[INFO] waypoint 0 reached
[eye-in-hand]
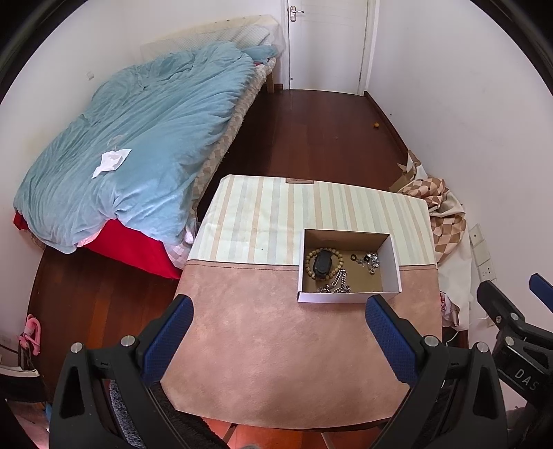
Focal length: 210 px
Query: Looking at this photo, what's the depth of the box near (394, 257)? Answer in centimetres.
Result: 34
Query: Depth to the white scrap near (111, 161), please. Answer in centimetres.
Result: 38
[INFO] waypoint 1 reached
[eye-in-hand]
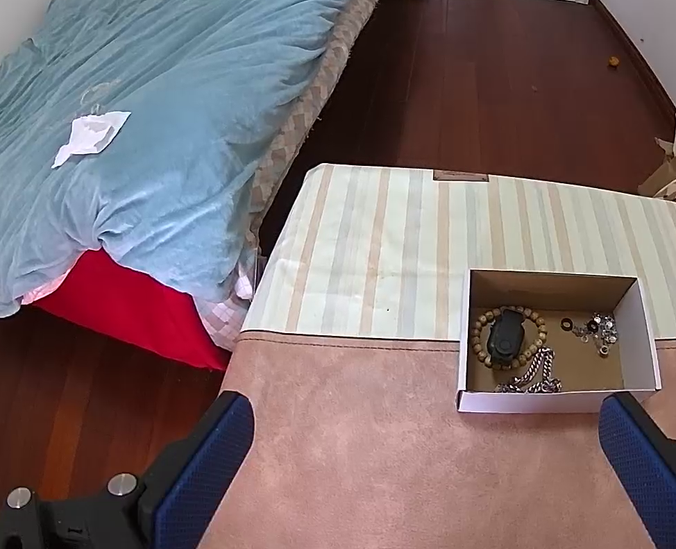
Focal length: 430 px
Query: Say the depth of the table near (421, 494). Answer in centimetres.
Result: 34
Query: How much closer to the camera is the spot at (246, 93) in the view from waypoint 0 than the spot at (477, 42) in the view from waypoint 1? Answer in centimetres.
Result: 64
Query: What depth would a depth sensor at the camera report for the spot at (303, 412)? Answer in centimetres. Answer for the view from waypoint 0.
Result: 27
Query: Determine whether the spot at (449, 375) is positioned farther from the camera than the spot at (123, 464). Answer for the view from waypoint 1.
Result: No
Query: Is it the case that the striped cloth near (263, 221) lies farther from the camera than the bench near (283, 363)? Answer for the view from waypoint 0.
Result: Yes
